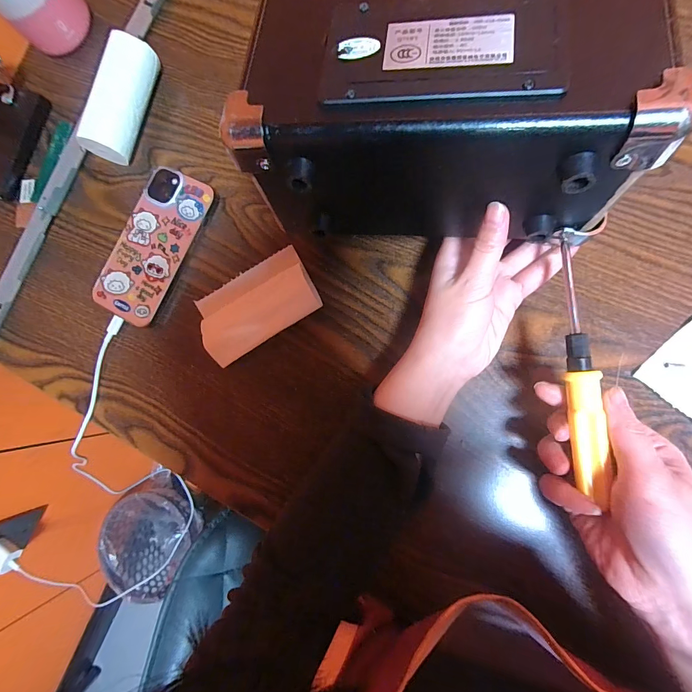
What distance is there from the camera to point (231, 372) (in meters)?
0.302

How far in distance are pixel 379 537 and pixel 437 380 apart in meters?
0.130

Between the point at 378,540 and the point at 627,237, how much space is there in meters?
0.299

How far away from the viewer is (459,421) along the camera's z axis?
0.272m

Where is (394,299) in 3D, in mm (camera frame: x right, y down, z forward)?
(40, -38, 287)

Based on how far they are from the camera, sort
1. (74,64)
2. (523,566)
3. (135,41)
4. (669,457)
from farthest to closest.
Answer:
(74,64) → (135,41) → (523,566) → (669,457)

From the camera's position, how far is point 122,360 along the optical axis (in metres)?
0.315

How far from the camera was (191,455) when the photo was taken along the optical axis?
295 millimetres

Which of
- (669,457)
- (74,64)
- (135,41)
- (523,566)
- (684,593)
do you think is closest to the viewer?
(684,593)

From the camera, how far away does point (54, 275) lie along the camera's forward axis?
12.92 inches

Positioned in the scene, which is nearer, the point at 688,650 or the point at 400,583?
the point at 688,650

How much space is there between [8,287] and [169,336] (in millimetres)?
169

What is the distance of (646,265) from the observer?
0.260 m

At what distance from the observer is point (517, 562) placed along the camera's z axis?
25.5 centimetres

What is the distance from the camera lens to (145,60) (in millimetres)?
301

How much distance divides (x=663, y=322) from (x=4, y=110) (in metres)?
0.590

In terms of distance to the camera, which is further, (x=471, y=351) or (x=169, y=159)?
(x=169, y=159)

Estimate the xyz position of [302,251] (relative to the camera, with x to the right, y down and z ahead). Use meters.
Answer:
(-0.038, -0.082, 0.301)

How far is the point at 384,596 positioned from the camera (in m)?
0.251

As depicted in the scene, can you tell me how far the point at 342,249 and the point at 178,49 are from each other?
0.857ft

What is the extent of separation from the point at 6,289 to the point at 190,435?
0.233 meters

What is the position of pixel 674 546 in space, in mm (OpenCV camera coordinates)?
(156, 96, 164)

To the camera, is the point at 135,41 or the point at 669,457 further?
the point at 135,41
